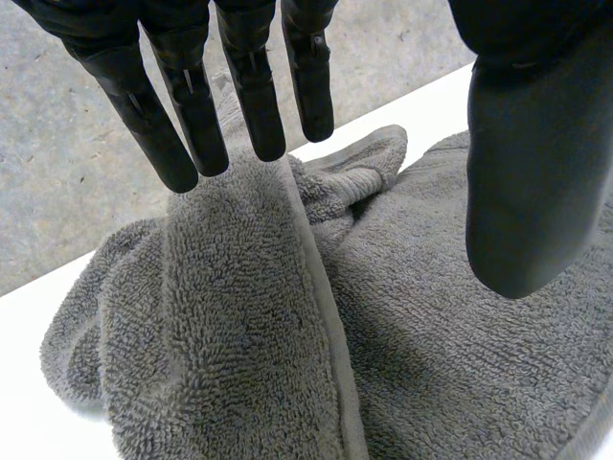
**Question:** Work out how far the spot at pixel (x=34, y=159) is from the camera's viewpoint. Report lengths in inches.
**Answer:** Roughly 20.3 in.

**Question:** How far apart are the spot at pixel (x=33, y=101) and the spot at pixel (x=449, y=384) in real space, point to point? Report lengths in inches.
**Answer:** That's roughly 23.7 in.

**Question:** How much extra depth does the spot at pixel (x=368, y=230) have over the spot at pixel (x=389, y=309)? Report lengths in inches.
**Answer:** Roughly 2.0 in farther from the camera.

